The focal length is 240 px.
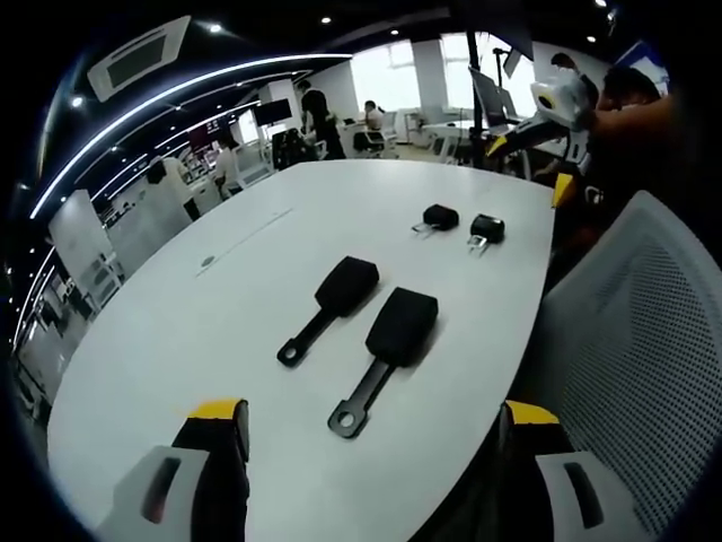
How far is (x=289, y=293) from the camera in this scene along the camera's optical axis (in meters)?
0.320

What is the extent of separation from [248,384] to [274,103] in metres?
3.907

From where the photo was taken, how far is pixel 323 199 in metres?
0.549

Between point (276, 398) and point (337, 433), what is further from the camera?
point (276, 398)

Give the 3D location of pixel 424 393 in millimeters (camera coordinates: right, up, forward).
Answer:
(46, -94, 194)

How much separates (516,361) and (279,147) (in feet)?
9.164

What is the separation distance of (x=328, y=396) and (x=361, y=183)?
0.535 meters

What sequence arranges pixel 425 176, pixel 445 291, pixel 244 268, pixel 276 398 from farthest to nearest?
pixel 425 176, pixel 244 268, pixel 445 291, pixel 276 398

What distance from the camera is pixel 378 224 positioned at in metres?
0.411

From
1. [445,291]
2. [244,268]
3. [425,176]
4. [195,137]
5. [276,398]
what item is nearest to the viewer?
[276,398]

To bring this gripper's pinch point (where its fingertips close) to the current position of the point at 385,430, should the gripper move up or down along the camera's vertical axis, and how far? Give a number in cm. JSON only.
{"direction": "down", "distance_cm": 6.2}

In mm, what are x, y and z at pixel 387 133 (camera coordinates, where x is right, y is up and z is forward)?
(268, 2696, 3572)

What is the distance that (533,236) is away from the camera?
0.322 meters

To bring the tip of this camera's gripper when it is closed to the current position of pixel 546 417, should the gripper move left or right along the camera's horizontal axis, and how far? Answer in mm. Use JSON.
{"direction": "right", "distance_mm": 72}

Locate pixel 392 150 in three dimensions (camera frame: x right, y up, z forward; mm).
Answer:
(332, 2294, 3540)

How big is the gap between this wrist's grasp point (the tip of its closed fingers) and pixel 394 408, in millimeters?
88

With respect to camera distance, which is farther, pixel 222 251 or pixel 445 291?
pixel 222 251

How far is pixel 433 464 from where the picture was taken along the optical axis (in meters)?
0.146

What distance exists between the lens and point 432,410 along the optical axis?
0.181 meters

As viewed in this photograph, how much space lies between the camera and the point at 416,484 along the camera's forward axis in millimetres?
136

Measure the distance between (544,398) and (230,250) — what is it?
0.590m

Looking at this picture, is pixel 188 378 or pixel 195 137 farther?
pixel 195 137

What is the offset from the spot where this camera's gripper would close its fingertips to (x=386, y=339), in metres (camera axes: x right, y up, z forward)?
(0.009, 0.011, 0.099)

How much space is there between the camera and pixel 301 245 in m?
0.404

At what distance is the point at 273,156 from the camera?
7.248 feet

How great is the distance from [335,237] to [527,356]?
0.340m

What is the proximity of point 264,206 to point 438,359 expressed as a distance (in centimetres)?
63.0
